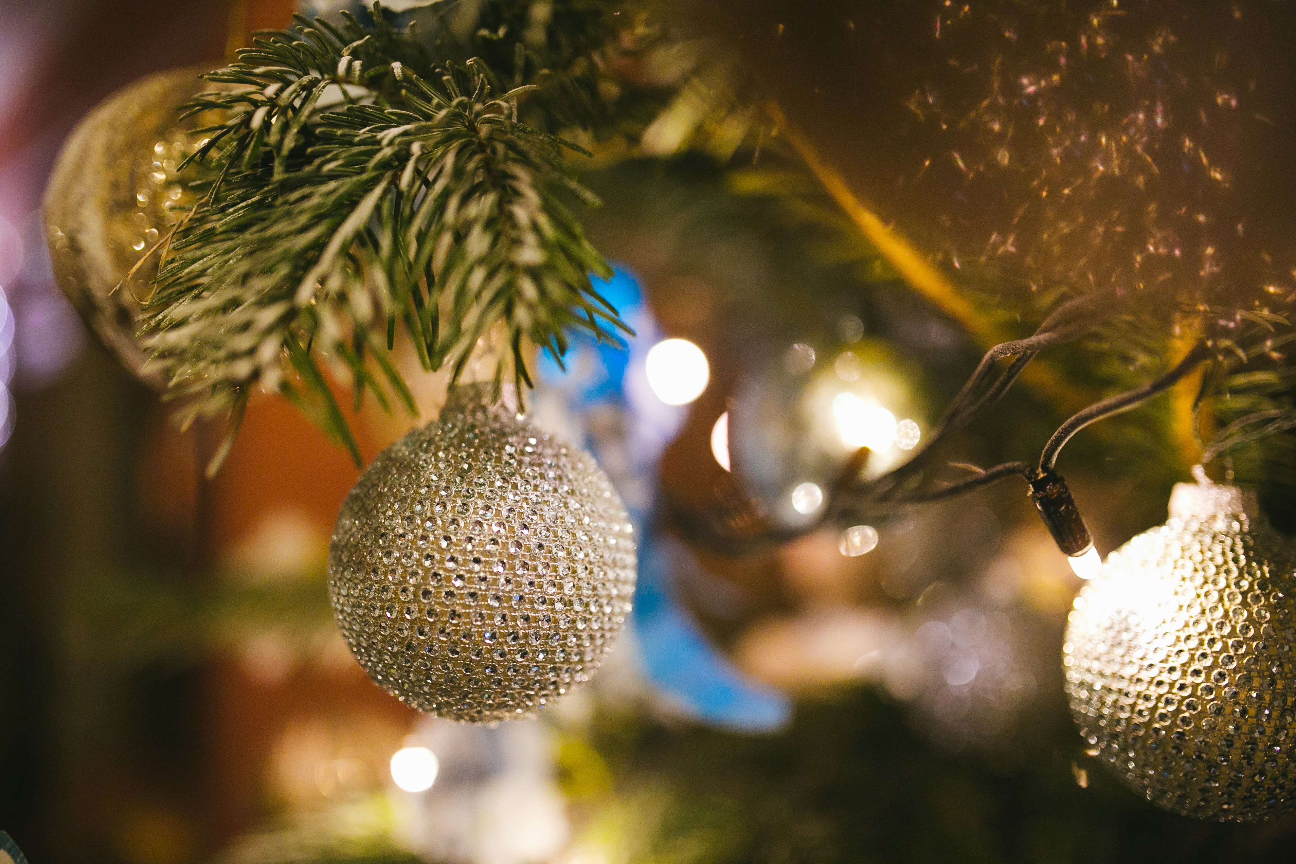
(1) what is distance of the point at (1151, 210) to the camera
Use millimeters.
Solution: about 172mm
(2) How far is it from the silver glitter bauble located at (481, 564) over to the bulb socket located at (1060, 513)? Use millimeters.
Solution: about 125mm
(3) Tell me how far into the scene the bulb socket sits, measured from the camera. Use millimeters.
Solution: about 180mm
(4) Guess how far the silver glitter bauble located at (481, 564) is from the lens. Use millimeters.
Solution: about 154mm
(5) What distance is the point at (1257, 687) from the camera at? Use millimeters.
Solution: about 165mm
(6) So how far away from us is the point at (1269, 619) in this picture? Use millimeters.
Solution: about 169mm
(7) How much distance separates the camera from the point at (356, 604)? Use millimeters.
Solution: about 159mm
